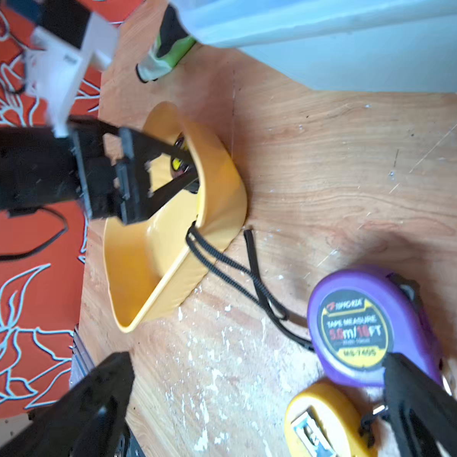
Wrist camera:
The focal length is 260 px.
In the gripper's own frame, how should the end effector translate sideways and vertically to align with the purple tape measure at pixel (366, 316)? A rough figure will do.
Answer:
6 cm to the right, 2 cm down
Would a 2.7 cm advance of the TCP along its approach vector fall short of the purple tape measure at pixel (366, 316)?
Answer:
yes
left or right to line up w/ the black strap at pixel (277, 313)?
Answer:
right
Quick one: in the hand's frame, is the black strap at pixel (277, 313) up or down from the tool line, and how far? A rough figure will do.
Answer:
9 cm down
